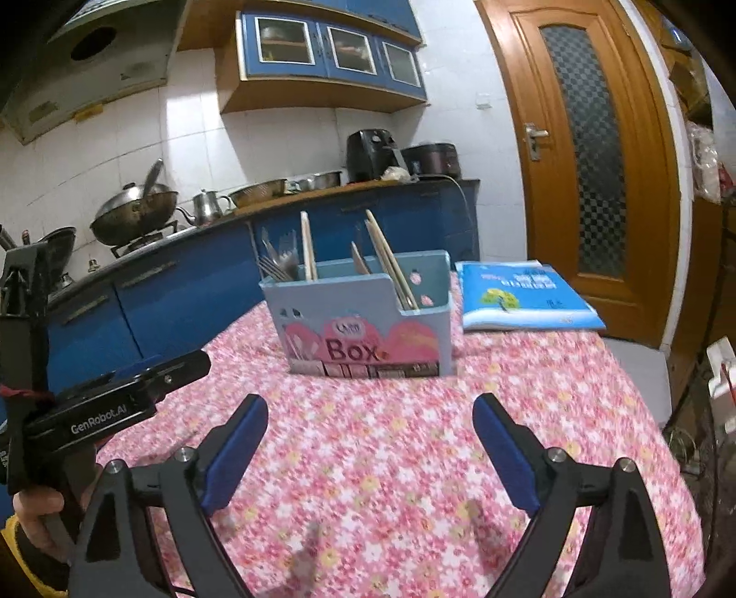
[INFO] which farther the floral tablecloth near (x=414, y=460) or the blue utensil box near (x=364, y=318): The blue utensil box
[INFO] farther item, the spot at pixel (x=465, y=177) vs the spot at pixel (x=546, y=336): The spot at pixel (x=465, y=177)
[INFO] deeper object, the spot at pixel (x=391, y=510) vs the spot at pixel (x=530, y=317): The spot at pixel (x=530, y=317)
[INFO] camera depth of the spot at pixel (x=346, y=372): 29 cm
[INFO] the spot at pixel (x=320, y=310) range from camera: 26 cm
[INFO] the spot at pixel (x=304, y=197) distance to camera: 71 cm
